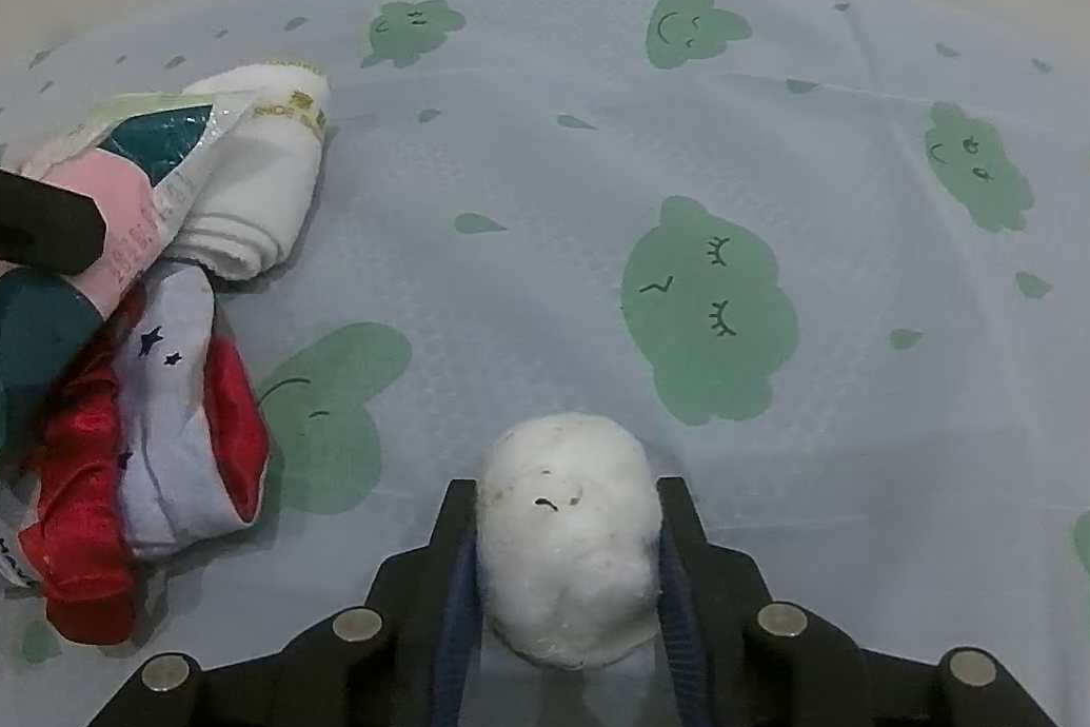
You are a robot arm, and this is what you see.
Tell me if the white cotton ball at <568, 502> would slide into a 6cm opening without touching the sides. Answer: yes
